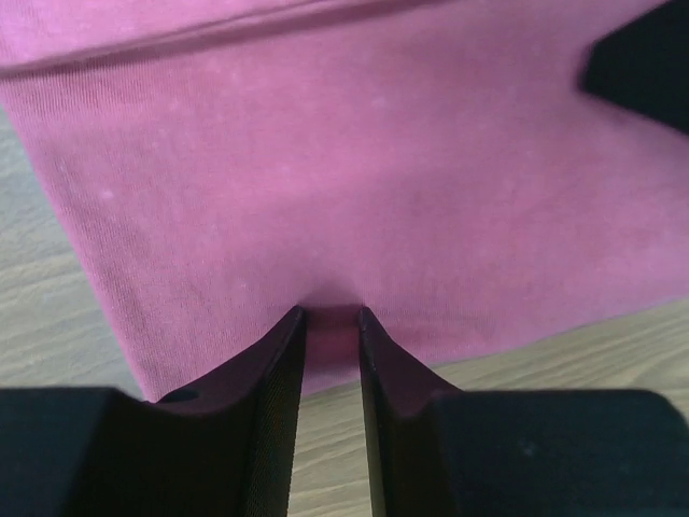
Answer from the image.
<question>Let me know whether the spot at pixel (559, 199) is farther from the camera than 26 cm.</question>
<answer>Nope.</answer>
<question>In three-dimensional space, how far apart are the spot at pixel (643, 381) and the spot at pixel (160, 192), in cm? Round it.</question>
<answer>20</answer>
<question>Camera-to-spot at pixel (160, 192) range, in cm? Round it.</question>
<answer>12</answer>
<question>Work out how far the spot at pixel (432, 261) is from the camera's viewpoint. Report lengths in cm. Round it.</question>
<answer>14</answer>
